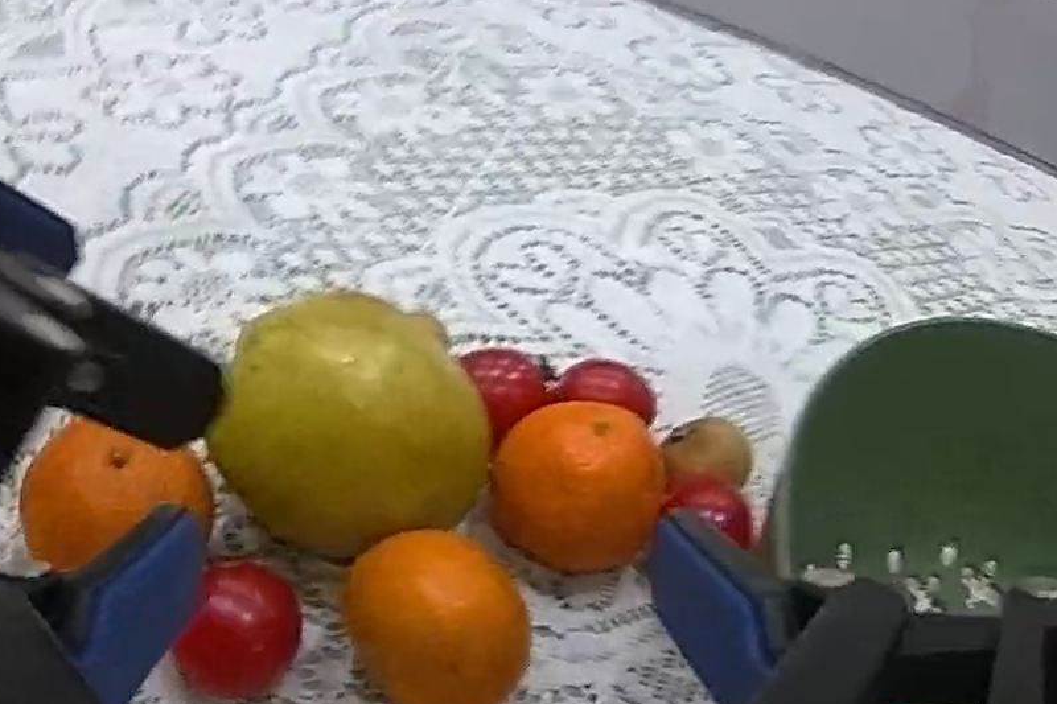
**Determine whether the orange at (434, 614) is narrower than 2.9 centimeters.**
Nope.

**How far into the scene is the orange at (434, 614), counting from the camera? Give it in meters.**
About 0.198 meters.

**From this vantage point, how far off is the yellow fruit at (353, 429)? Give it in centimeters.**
About 21.9 centimeters.

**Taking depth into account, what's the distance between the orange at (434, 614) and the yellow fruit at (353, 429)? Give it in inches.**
About 1.8 inches.

